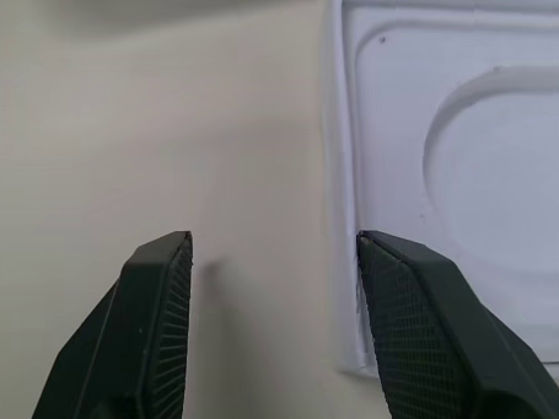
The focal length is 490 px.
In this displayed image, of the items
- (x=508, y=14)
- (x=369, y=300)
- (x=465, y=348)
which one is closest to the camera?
(x=465, y=348)

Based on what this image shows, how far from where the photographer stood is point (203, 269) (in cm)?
10.8

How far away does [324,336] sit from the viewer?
0.353 feet

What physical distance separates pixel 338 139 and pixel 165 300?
0.193ft

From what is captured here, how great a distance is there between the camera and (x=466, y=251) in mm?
118

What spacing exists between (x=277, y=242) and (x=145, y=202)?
0.104ft

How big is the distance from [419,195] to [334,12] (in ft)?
0.155

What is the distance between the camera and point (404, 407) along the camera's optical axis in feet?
0.250

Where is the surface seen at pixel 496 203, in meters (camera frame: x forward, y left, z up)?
(0.122, -0.052, 0.001)

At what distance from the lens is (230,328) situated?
0.106 m

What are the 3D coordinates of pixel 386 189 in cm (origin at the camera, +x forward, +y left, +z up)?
(11.8, -2.5, 0.5)

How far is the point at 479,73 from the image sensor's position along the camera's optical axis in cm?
12.7

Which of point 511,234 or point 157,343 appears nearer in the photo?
point 157,343

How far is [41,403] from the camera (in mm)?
57

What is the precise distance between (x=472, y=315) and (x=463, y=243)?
0.054 m

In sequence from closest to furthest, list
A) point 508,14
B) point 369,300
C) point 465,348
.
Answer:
point 465,348, point 369,300, point 508,14

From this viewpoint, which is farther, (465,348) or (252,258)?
(252,258)

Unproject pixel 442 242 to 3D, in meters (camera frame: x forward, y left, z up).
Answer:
(0.117, -0.038, -0.008)

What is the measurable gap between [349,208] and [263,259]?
2.2 cm

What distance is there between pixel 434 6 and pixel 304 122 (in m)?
0.046

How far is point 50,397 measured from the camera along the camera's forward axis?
2.28 inches

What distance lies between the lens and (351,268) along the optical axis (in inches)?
4.14

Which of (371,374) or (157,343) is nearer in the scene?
(157,343)
